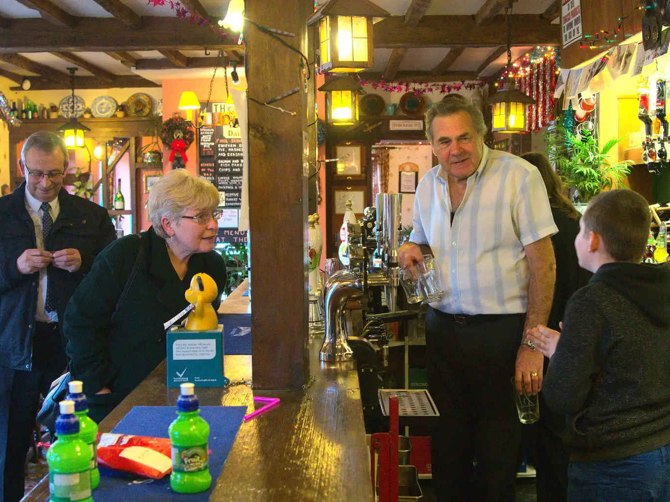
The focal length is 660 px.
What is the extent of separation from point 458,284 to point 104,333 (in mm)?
1257

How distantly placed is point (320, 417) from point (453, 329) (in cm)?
91

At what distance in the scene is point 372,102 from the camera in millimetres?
9208

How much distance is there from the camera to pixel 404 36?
6.63 meters

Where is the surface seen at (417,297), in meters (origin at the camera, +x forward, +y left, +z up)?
(2.45, -0.31, -0.17)

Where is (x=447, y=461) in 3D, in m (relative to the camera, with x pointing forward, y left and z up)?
(2.52, -0.43, -0.81)

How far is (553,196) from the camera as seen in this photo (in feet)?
10.0

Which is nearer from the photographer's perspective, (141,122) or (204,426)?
(204,426)

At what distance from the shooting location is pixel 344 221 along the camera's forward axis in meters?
3.47

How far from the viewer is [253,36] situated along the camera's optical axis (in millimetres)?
1859

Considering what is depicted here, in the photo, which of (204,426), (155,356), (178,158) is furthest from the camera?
(178,158)

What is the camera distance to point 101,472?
1.31 meters

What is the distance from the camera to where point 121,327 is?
7.37 ft

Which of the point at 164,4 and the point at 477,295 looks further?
the point at 164,4

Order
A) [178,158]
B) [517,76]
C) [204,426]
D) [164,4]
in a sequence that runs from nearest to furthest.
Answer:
[204,426] < [164,4] < [517,76] < [178,158]

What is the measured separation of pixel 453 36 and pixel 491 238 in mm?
4705

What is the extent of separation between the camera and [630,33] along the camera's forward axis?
4.03 meters

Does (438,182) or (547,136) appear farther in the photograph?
(547,136)

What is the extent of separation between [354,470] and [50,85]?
10153 millimetres

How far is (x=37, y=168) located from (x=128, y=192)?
862cm

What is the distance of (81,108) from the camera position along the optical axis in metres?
10.4

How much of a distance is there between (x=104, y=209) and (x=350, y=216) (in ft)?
4.52

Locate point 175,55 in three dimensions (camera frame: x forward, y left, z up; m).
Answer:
(8.16, 1.96, 2.40)
